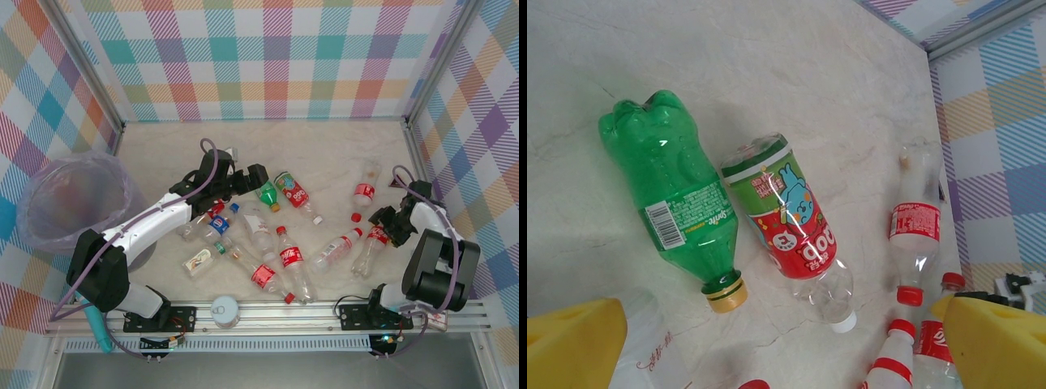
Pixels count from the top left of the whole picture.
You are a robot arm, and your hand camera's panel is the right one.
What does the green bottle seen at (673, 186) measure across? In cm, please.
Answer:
5.7 centimetres
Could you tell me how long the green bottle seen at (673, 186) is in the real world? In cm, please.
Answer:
15.9 centimetres
